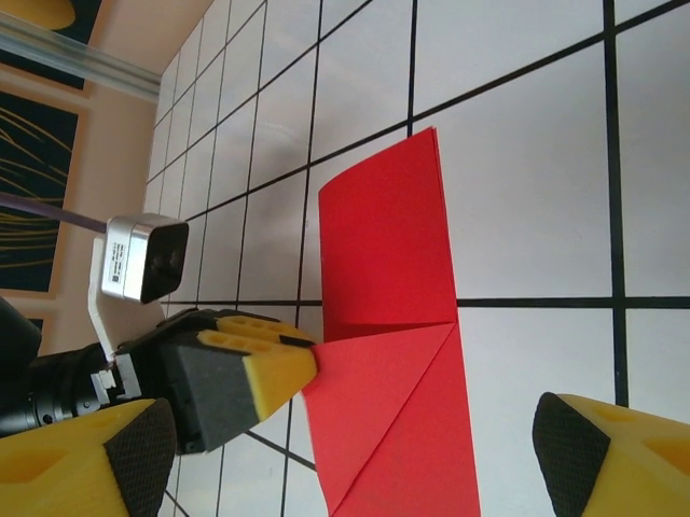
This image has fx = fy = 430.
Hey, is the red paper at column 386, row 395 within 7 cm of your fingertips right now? no
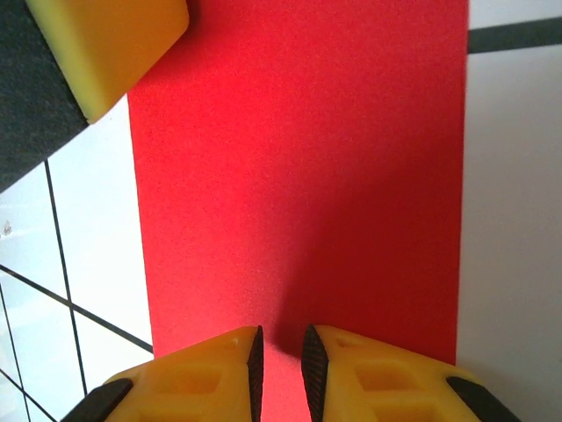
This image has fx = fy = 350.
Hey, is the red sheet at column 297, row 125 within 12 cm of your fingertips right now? yes
